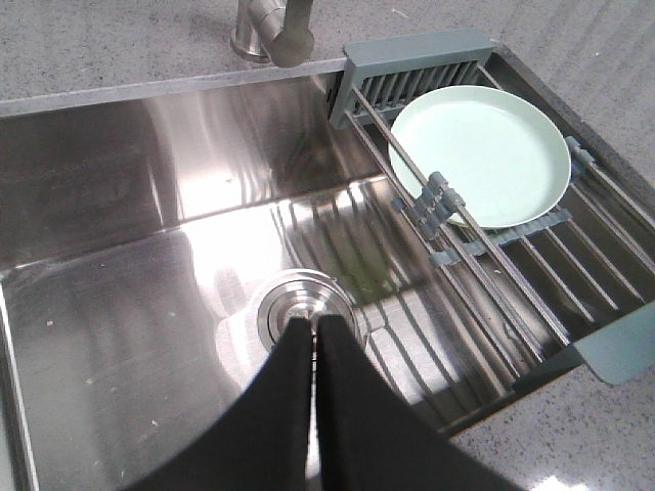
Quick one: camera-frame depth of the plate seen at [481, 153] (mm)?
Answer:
The plate seen at [481, 153] sits about 556mm away.
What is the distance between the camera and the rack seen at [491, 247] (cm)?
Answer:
Roughly 41.7cm.
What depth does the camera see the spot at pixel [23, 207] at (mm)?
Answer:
Somewhere near 482mm.
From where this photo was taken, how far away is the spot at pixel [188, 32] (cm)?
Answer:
The spot at pixel [188, 32] sits about 49.7cm away.
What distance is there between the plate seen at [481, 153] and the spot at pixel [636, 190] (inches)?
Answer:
It's about 6.0in.
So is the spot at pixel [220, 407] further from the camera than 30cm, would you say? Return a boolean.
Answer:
true
